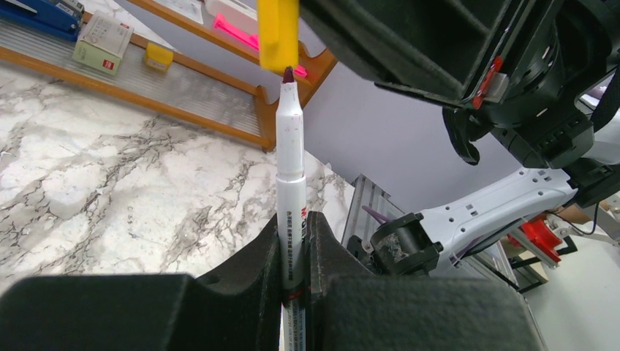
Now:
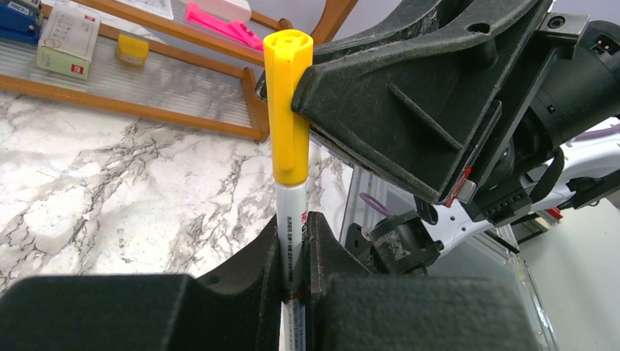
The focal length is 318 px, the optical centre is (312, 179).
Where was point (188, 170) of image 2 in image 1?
[199, 166]
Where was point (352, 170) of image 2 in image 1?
[353, 188]
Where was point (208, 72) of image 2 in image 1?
[224, 86]
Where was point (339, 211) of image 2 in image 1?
[340, 224]
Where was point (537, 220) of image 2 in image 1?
[535, 268]
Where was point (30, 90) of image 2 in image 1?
[64, 76]
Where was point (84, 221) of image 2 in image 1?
[97, 194]
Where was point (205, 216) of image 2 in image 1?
[212, 207]
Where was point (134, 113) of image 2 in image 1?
[153, 108]
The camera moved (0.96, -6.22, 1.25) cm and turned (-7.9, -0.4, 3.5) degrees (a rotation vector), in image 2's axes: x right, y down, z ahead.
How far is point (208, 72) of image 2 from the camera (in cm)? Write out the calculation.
Match in image 1: (224, 86)
Lens distortion: small
Without the rotation = (224, 86) rotated by (7.9, 0.4, -3.5) degrees = (215, 42)
Disparity in y = 42 - 72 = -30 px
Pixels from centre = 42 - 179 = -137 px
Depth = (focal length · move down - pixels from centre · move ahead) / disparity = (318 · (-6.22) - (-137) · 1.25) / (-30) = (-1977.96 - (-171.25)) / (-30) = -1806.71 / (-30) = 60.2 cm
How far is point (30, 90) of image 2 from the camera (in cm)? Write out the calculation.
Match in image 1: (64, 76)
Lens distortion: small
Without the rotation = (64, 76) rotated by (7.9, 0.4, -3.5) degrees = (47, 42)
Disparity in y = 42 - 90 = -48 px
Pixels from centre = 42 - 179 = -137 px
Depth = (focal length · move down - pixels from centre · move ahead) / disparity = (318 · (-6.22) - (-137) · 1.25) / (-48) = (-1977.96 - (-171.25)) / (-48) = -1806.71 / (-48) = 37.6 cm
